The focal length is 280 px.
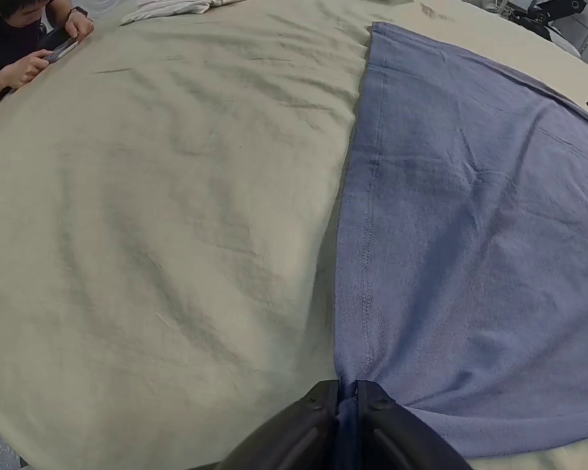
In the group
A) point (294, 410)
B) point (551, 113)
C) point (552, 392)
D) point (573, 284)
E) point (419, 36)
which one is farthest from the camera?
point (419, 36)

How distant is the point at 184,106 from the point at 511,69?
0.45 metres

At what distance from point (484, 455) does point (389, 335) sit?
0.307 ft

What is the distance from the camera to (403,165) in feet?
0.61

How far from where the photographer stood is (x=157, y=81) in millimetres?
264

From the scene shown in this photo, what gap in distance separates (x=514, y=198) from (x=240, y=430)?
242mm

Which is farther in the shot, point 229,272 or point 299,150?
point 299,150

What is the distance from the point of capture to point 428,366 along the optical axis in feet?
0.39

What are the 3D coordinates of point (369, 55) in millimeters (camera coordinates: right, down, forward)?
(74, -204, 273)

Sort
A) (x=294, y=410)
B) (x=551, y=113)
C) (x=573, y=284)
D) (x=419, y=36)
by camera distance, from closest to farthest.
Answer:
(x=294, y=410) → (x=573, y=284) → (x=551, y=113) → (x=419, y=36)

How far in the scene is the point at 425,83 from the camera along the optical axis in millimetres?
248

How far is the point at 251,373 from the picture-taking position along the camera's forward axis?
0.13 m

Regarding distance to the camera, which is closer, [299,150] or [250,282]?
[250,282]

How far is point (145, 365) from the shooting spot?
12.9cm

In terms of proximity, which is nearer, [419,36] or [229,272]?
[229,272]

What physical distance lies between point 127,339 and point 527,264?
10.01 inches

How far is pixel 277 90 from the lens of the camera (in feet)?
0.78

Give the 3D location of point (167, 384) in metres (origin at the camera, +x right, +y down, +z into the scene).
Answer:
(-0.068, 0.073, 0.124)

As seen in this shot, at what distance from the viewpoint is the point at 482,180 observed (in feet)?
0.59

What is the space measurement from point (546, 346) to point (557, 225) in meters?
0.11

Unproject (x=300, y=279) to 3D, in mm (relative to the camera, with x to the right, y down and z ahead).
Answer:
(3, 24, 149)

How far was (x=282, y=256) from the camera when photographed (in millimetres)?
157

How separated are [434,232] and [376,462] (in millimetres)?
134
